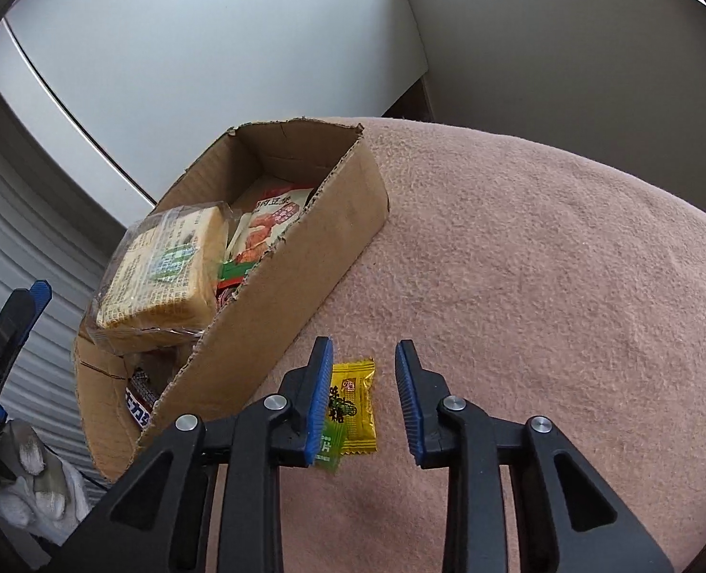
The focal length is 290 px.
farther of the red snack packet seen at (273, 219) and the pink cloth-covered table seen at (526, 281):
the red snack packet
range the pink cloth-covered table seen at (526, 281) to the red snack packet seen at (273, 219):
15.2 cm
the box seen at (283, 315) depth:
13.7 cm
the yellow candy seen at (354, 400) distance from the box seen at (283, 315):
5.4 cm
